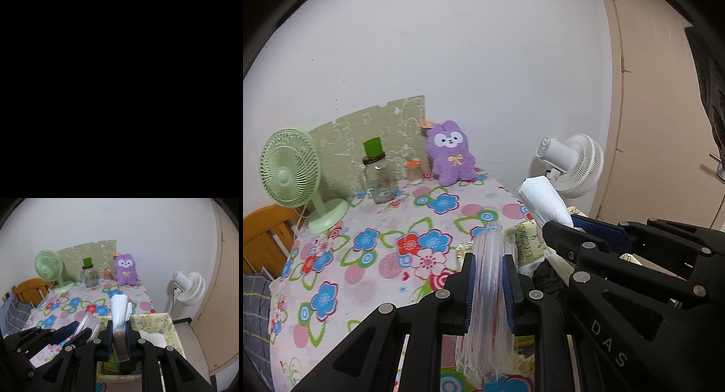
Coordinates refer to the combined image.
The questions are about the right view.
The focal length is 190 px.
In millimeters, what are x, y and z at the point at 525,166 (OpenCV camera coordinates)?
(185, -206, 835)

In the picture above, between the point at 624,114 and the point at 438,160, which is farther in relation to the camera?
the point at 624,114

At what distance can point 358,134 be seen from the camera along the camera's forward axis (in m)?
0.464

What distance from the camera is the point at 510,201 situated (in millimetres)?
465

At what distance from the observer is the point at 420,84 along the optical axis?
0.474 meters

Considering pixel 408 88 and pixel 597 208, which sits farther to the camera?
pixel 597 208

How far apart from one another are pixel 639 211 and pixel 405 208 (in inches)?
46.72

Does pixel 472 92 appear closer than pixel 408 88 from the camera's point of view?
No

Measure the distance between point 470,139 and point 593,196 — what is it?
0.998 meters

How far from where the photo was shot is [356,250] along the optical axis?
1.096ft

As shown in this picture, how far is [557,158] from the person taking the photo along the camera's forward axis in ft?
2.145

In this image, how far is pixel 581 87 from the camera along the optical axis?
710 mm

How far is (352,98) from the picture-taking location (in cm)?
38.8

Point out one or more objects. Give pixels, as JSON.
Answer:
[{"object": "clear air-cushion sleeve", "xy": [489, 248]}]

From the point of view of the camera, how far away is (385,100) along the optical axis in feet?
1.478

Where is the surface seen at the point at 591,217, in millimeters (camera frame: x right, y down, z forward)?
(803, 51, 1252)

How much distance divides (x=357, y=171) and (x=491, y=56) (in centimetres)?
63.4

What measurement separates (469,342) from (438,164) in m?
0.509
